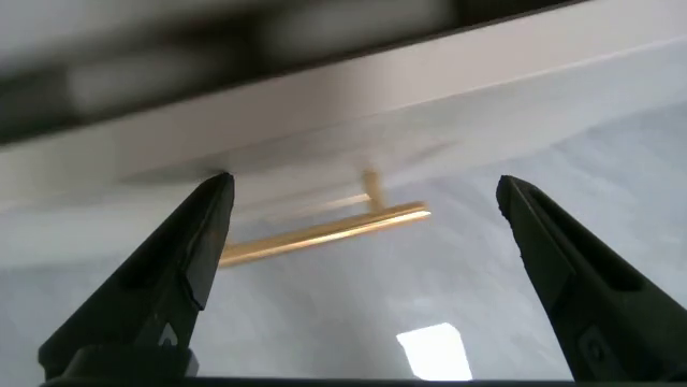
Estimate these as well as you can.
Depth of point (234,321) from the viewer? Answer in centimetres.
Depth: 68.7 cm.
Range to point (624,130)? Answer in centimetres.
Roughly 67.1 cm.
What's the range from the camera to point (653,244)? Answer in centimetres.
I'd say 65.7 cm.
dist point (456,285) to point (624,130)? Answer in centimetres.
Around 44.4 cm, point to point.
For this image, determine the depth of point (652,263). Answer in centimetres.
About 65.6 cm.
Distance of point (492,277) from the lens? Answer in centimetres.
66.4 cm from the camera.
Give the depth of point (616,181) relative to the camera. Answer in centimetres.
It's 66.4 cm away.
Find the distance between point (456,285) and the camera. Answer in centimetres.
Approximately 66.6 cm.
